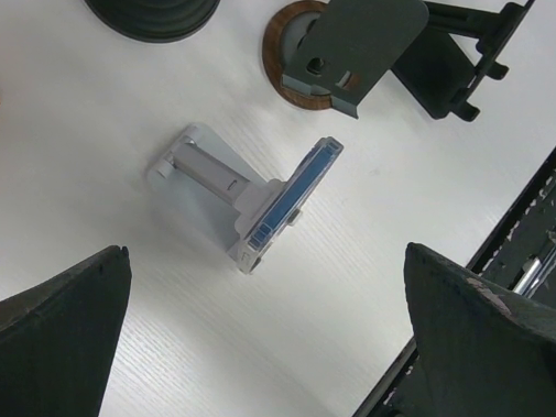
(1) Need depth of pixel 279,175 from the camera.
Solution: 16 in
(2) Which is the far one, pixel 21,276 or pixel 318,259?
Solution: pixel 318,259
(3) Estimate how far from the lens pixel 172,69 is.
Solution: 14 in
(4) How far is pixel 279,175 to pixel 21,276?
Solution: 8 in
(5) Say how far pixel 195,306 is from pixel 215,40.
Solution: 8 in
